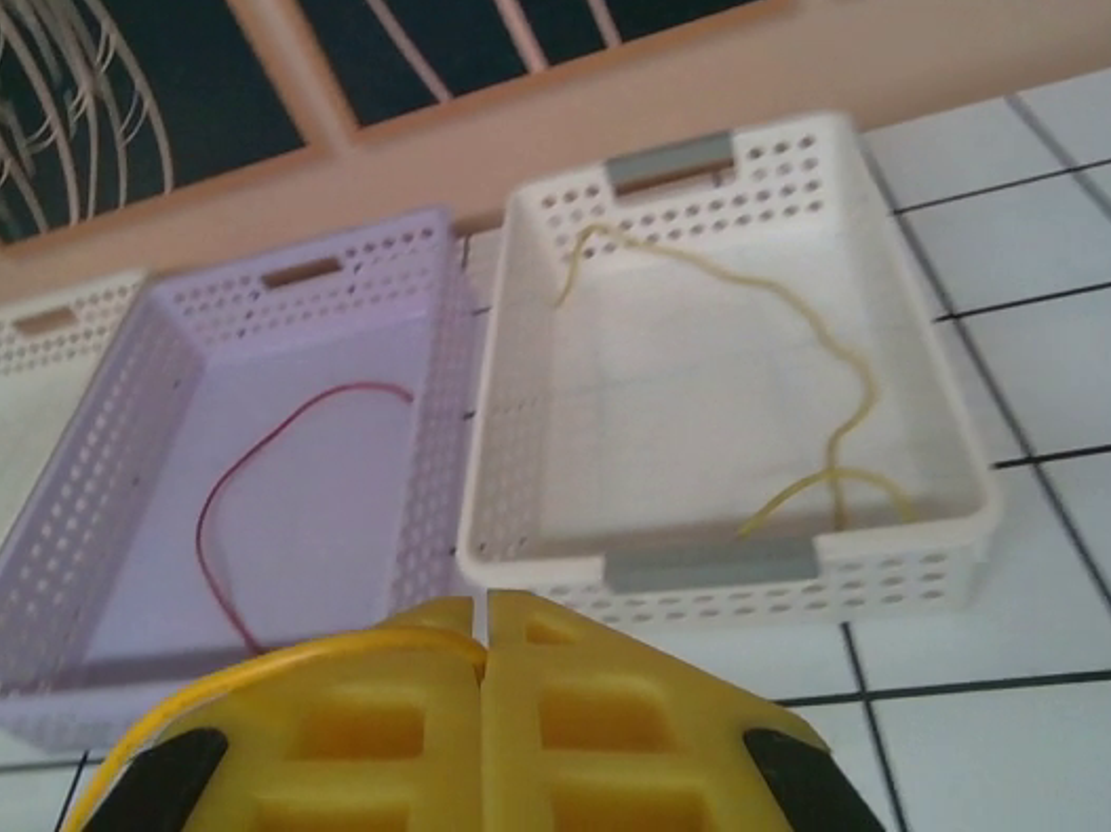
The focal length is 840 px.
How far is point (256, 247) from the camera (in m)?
0.717
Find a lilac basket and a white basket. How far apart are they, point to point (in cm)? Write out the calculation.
Lilac basket: at (91, 620), depth ≈ 51.1 cm
White basket: at (648, 409), depth ≈ 48.3 cm
Gap across the image ≈ 36.2 cm
Depth gap = 51.1 - 48.3 = 2.8 cm
Distance = √(gap across the image² + depth gap²) = √(36.2² + 2.8²) = 36.3 cm
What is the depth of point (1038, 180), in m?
0.506
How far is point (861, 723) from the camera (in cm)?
33.1
